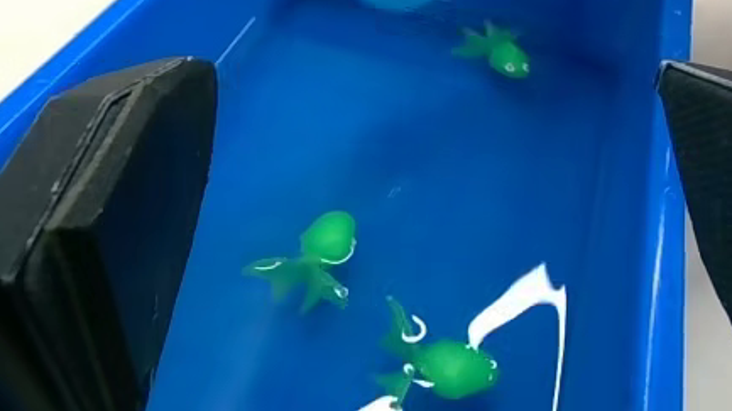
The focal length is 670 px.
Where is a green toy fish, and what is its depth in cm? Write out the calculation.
Pixel: (328, 242)
Opposite edges: (301, 249), (340, 307)
Span in pixels = sqrt((340 - 301)**2 + (307 - 249)**2) = 70 px
Physical span ~ 2.3 cm
Depth = focal length * physical span / span in pixels = 670 * 2.3 / 70 = 22.0 cm
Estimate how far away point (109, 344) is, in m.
0.063
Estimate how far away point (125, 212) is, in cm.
6.3
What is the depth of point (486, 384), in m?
0.194
